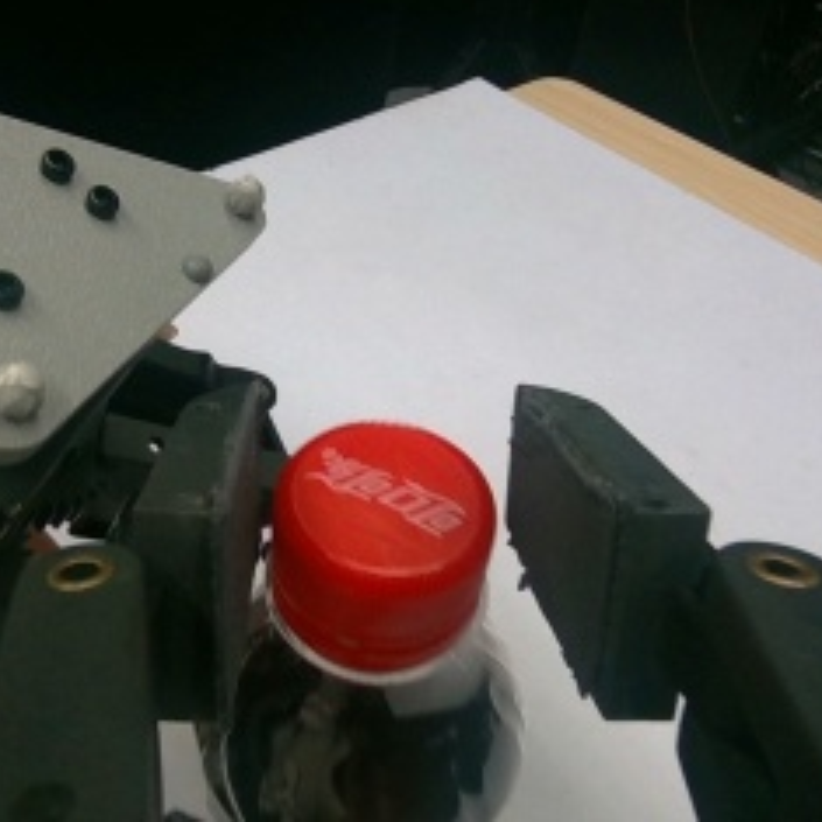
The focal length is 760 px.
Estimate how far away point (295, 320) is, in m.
0.413
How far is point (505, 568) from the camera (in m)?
0.308
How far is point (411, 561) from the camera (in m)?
0.085
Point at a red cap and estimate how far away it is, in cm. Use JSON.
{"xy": [386, 512], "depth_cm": 8.4}
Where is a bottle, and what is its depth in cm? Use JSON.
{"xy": [369, 736], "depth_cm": 11.9}
